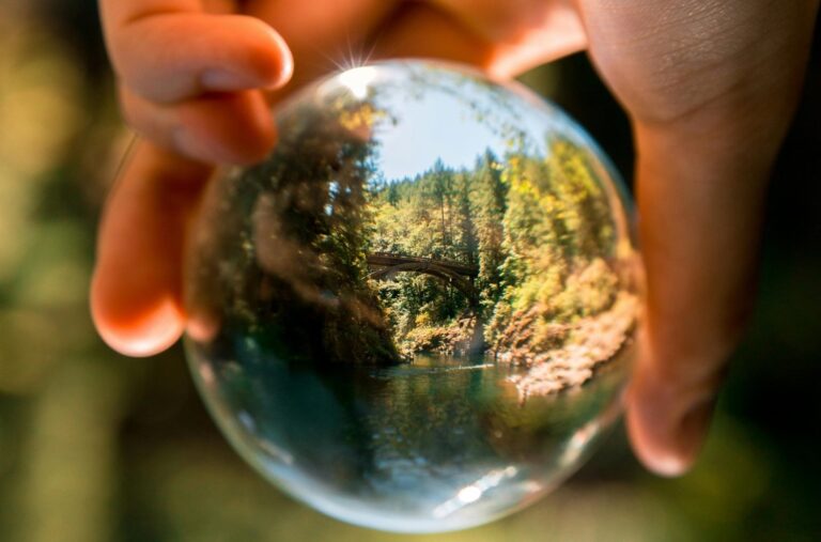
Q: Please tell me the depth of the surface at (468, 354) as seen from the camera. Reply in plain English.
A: I'd estimate 21.1 cm.
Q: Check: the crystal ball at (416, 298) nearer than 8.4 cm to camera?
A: no
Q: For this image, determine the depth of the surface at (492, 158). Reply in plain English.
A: 21.3 cm.
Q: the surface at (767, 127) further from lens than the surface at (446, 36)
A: no
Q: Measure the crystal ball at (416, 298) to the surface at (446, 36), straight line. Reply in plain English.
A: My estimate is 11.4 cm.
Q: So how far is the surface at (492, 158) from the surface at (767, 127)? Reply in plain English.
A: Estimated: 7.0 cm.
